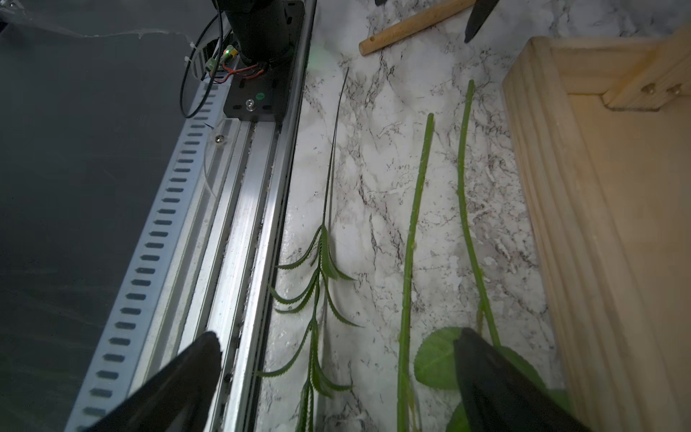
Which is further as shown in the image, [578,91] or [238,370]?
[578,91]

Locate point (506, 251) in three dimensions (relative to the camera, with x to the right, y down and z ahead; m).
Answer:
(0.144, 0.033, 0.206)

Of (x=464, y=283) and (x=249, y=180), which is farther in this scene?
(x=249, y=180)

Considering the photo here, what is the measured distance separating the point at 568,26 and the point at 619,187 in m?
0.229

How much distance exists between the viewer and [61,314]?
20.5cm

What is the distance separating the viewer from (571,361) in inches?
6.42

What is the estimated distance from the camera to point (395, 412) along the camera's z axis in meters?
0.169

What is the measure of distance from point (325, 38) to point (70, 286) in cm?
37.7

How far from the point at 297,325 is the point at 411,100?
0.250 m

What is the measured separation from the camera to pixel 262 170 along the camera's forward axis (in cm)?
25.5

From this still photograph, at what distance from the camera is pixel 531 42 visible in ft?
0.740

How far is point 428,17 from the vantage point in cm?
31.1

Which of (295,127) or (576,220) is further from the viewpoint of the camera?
(295,127)

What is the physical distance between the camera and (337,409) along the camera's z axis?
0.563ft

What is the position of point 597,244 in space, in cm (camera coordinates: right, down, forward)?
(16.6, 2.1, 15.4)

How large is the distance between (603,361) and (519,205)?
117mm

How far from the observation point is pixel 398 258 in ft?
0.689

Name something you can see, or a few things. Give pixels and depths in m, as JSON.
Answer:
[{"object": "table", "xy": [374, 168], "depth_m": 0.247}, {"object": "flowers", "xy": [411, 239], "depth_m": 0.211}]
